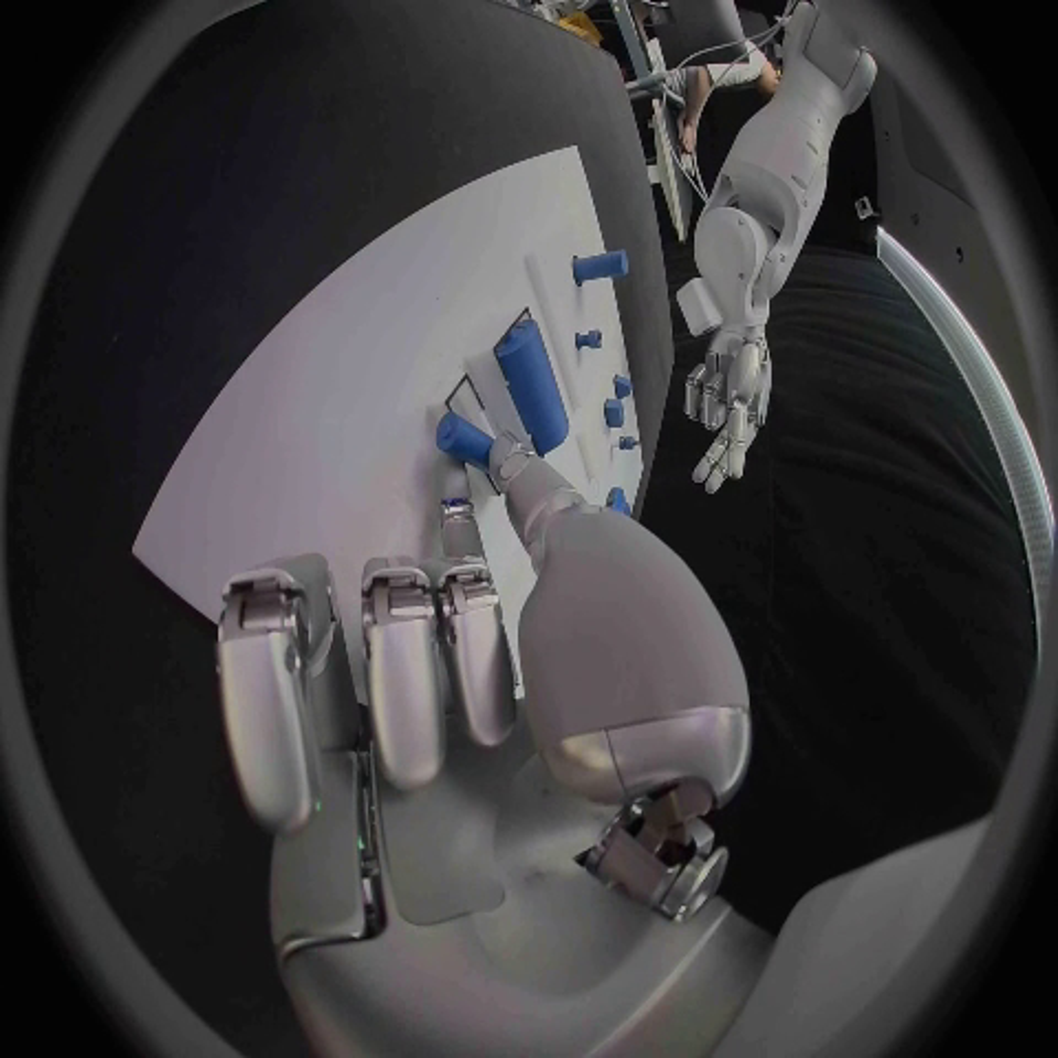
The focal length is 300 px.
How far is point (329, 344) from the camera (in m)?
0.09
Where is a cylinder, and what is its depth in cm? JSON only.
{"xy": [523, 358], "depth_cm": 14.2}
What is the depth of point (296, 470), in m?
0.09
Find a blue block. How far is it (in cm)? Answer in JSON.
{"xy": [605, 265], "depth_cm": 19.2}
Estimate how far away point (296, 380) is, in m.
0.09
